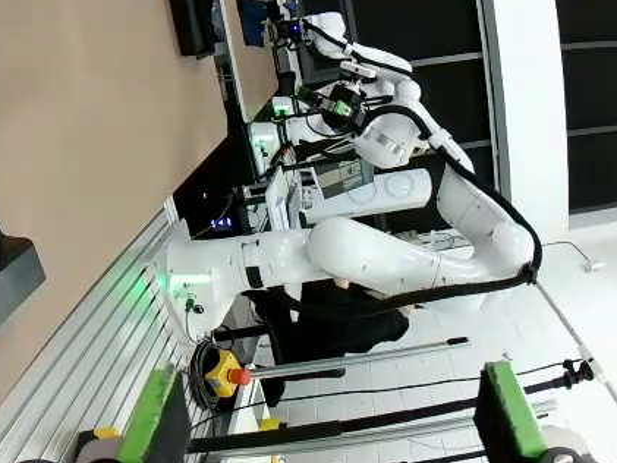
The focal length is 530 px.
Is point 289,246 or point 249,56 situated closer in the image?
point 289,246

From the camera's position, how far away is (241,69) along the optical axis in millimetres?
1984

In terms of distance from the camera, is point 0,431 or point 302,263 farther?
point 302,263

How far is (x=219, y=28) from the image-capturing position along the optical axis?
176.5 centimetres

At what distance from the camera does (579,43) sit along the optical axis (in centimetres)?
452.9

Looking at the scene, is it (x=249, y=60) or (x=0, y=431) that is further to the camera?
(x=249, y=60)

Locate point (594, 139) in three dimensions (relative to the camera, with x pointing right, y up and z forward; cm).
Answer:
(296.4, 95.6, 491.4)

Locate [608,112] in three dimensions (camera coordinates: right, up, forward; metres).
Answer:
(3.093, 1.239, 4.781)

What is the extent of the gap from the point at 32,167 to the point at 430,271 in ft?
2.359

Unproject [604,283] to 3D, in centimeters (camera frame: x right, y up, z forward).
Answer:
(262.9, -47.0, 420.6)

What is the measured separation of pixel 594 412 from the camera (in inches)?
117.28

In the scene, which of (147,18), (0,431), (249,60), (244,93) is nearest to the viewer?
(0,431)

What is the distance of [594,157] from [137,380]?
5.397 m

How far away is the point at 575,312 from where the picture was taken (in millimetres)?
3976

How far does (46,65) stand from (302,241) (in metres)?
0.649

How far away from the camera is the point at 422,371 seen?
3846 millimetres

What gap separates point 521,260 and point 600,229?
4907 mm

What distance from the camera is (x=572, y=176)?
508.1 centimetres

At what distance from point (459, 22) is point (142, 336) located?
4.638 metres

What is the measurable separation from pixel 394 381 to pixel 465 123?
8.711ft

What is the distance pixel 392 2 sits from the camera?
4579mm

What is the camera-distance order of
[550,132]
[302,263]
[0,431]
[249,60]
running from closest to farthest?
[0,431], [302,263], [249,60], [550,132]

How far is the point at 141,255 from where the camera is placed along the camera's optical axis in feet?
3.026
